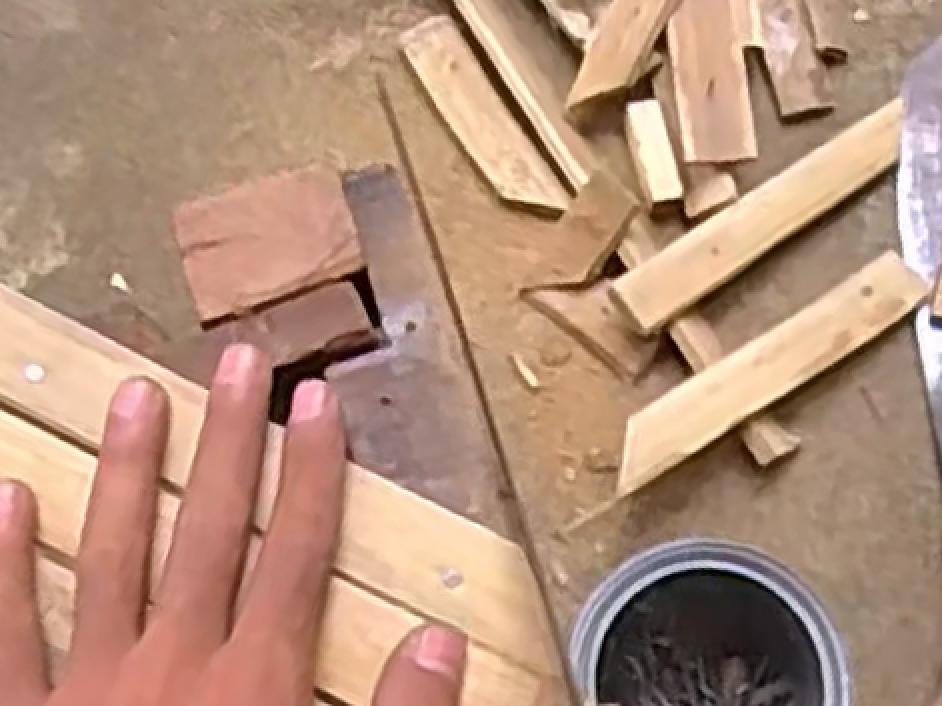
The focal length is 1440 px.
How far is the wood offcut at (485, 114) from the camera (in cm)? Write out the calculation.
Edge pixels: (419, 22), (547, 211)
True size ≈ 11.6 cm
Size in pixels = √((547 - 419)² + (211 - 22)²) = 228 px
Depth = focal length × true size / size in pixels = 1440 × 11.6 / 228 = 73.3 cm
